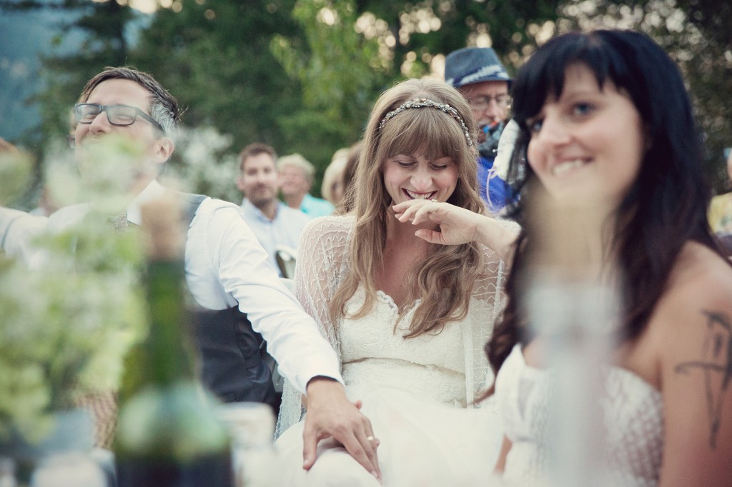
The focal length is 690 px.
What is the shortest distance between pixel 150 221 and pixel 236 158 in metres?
19.4

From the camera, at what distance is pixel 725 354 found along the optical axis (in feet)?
3.84

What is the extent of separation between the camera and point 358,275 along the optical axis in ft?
8.45

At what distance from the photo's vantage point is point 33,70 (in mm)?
15797

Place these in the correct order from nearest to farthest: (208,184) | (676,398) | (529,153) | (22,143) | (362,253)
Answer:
(676,398)
(529,153)
(22,143)
(362,253)
(208,184)

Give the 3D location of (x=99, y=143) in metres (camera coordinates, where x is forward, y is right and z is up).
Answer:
(0.99, -0.38, 0.14)

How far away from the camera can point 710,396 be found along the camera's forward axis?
1168 mm

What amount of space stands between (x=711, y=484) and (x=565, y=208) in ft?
1.92

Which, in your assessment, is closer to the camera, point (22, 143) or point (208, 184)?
point (22, 143)

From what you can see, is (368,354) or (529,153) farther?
(368,354)

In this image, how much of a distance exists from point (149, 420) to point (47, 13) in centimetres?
2151

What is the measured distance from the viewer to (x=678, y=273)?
4.13ft

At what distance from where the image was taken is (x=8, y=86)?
1402 centimetres

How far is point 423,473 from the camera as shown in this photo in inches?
69.0

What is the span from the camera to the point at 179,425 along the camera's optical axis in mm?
940

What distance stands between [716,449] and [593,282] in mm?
378

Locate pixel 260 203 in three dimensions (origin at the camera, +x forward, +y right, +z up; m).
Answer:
(7.05, -1.08, 0.41)

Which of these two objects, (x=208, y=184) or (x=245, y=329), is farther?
(x=208, y=184)

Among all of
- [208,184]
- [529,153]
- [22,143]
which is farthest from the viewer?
[208,184]

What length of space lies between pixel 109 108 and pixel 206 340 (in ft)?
2.68

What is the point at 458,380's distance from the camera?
2445mm

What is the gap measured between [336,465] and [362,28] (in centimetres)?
1360

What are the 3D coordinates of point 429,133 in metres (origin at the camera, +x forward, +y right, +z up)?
(2.49, 0.23, 0.40)
